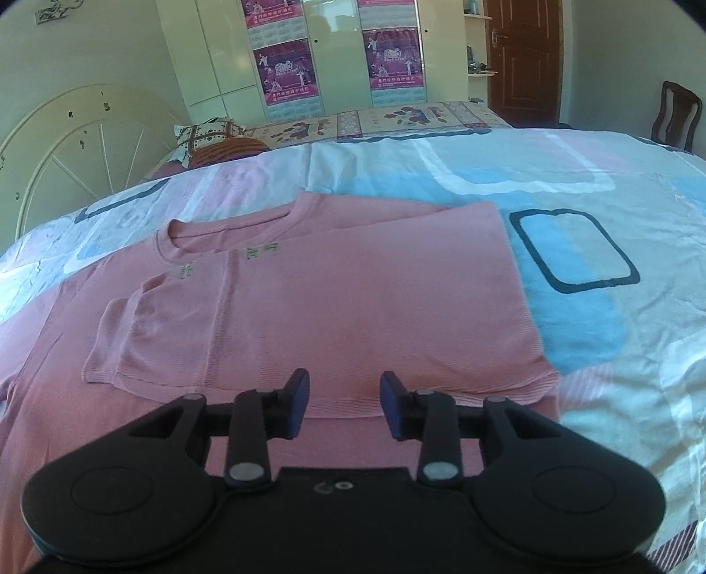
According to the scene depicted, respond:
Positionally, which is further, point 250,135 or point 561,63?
point 561,63

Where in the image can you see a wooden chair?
(675, 115)

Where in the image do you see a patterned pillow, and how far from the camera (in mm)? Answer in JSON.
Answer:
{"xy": [212, 137], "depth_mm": 1399}

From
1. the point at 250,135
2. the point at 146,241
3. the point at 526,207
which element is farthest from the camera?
the point at 250,135

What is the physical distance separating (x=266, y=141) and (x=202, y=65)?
1.095 meters

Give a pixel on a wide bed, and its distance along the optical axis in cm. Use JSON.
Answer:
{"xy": [618, 274], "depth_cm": 21.0}

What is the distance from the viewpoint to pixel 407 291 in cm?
23.1

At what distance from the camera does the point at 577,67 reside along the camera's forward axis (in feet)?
6.253

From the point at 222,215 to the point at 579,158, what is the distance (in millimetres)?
493

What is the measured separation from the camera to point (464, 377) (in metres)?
0.177

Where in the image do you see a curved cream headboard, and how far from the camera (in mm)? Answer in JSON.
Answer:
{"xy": [84, 146], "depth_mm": 985}

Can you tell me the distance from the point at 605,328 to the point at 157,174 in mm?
1738

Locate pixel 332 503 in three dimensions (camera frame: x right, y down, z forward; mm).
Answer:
(-2, 35, 49)

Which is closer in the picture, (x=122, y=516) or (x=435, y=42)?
(x=122, y=516)

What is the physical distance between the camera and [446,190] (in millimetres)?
325

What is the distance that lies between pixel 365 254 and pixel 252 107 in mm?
2338

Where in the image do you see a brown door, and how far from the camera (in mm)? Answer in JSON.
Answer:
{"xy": [522, 66], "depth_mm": 2107}

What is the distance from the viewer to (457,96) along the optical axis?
2.023 m

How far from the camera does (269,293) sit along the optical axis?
0.824 ft

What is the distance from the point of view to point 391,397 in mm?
105

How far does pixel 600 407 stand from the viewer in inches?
5.77

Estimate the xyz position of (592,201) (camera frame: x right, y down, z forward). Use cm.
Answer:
(27.6, -11.2, 28.1)
